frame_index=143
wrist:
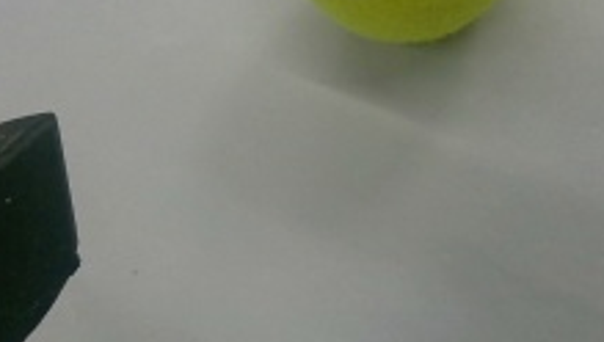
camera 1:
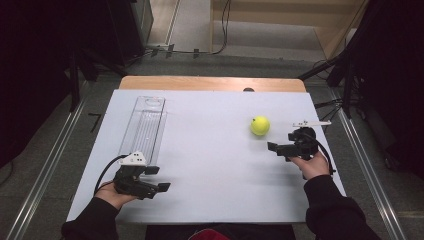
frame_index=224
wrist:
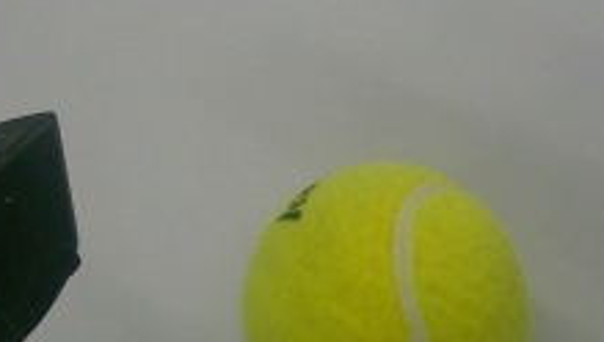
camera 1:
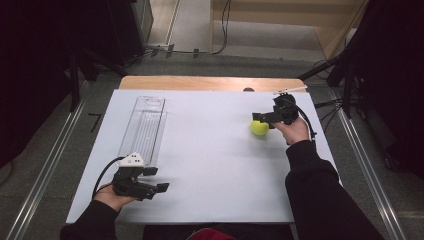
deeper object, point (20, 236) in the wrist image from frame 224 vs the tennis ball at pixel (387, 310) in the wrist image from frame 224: tennis ball at pixel (387, 310) in the wrist image from frame 224
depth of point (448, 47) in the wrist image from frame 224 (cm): 20.1
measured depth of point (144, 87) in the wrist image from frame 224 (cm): 22.4
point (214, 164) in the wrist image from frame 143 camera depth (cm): 18.4
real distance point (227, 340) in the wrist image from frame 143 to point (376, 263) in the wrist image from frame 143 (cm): 4.5
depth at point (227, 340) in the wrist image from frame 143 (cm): 16.2
